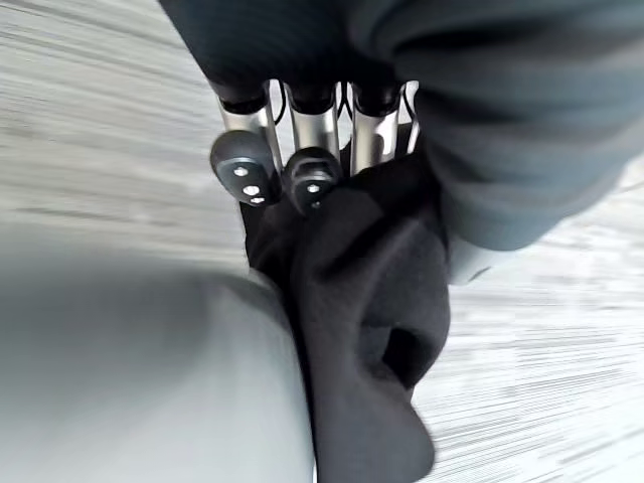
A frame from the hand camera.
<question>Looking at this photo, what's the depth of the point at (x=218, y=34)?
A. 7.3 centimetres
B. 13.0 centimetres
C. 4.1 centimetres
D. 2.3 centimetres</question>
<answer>A</answer>
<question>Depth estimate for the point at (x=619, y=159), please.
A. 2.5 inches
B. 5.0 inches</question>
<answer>A</answer>
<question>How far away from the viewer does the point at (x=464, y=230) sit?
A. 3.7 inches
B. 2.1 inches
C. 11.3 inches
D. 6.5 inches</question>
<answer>A</answer>
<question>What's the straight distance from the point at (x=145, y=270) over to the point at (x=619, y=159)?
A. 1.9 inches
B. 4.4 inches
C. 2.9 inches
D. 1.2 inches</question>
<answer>B</answer>
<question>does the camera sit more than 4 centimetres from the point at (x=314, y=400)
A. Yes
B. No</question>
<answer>A</answer>
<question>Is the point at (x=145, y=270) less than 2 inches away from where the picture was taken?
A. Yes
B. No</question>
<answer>B</answer>
